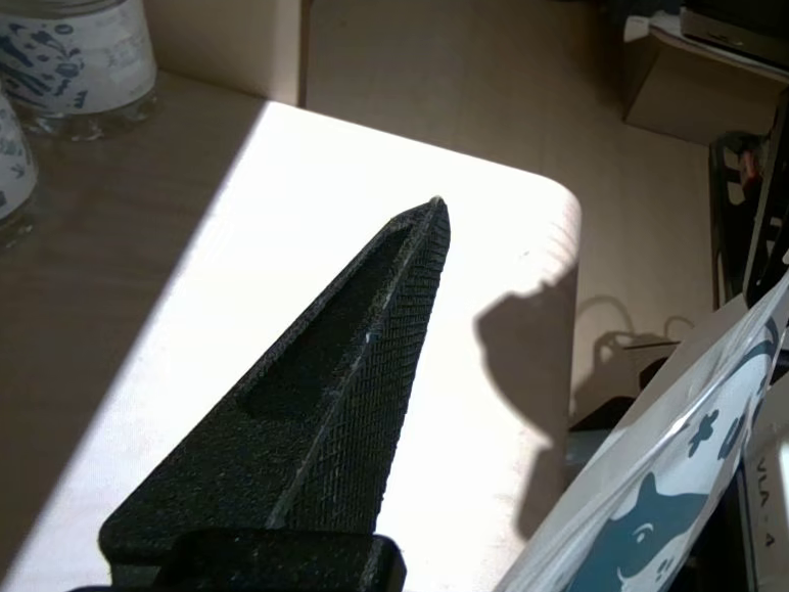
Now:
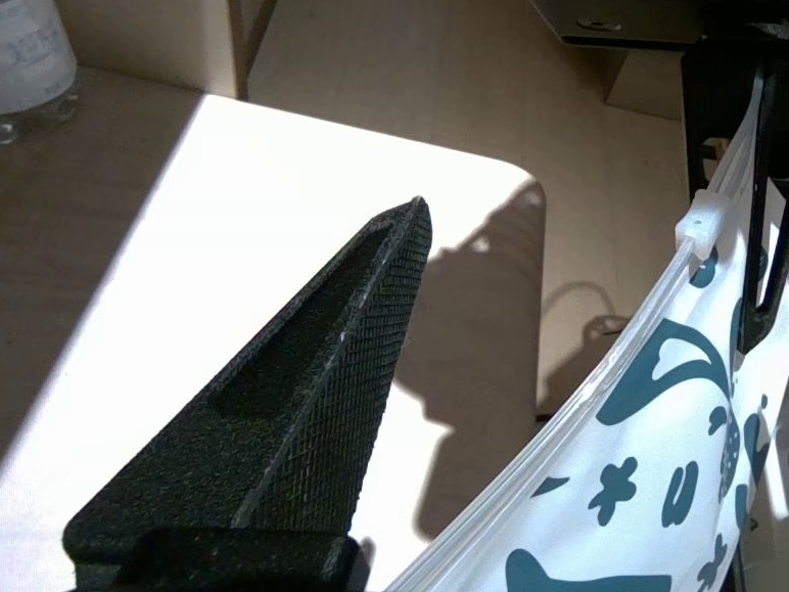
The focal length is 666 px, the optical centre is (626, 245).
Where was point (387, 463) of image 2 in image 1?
[433, 459]
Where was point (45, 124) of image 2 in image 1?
[125, 124]
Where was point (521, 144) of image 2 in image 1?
[541, 157]
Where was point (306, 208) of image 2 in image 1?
[360, 213]
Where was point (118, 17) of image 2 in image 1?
[196, 27]
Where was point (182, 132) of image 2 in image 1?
[247, 136]
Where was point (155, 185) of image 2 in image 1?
[222, 185]
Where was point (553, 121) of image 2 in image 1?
[573, 136]
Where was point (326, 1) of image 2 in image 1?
[357, 11]
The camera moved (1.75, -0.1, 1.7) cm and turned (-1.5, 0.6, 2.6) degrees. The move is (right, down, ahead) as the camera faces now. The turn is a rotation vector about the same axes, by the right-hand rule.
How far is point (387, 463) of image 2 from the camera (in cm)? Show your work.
Same point in image 1: (433, 459)
Lens distortion: small
With the camera's turn undone = (433, 459) rotated by (1.5, -0.6, -2.6) degrees = (437, 449)
Parallax in x = 437 − 387 = 50 px
Pixels from centre = 437 − 626 = -189 px
Depth = (focal length × move right − pixels from centre × move ahead) / parallax = (666 × 1.75 − (-189) × 1.7) / 50 = (1165.5 − (-321.3)) / 50 = 1486.8 / 50 = 29.7 cm
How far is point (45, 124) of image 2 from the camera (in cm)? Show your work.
Same point in image 1: (125, 124)
Lens distortion: small
With the camera's turn undone = (125, 124) rotated by (1.5, -0.6, -2.6) degrees = (106, 128)
Parallax in x = 106 − 45 = 61 px
Pixels from centre = 106 − 626 = -520 px
Depth = (focal length × move right − pixels from centre × move ahead) / parallax = (666 × 1.75 − (-520) × 1.7) / 61 = (1165.5 − (-884)) / 61 = 2049.5 / 61 = 33.6 cm
